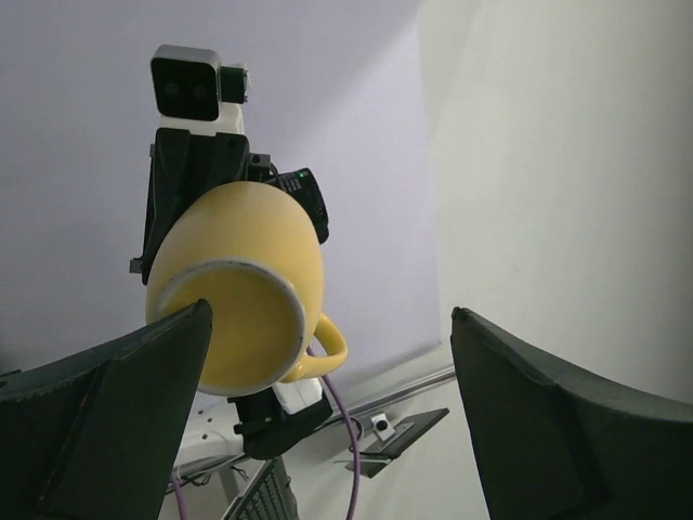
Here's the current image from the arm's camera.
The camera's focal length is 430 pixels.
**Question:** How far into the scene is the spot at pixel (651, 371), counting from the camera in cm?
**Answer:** 147.8 centimetres

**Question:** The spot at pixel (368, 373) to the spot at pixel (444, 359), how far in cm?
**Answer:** 22.5 centimetres

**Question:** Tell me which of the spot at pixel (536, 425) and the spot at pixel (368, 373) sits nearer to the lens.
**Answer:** the spot at pixel (536, 425)

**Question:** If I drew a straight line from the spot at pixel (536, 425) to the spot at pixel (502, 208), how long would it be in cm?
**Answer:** 106.4 centimetres

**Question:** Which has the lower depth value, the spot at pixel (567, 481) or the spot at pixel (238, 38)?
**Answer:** the spot at pixel (567, 481)

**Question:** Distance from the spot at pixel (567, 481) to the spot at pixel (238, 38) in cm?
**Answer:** 81.0 centimetres

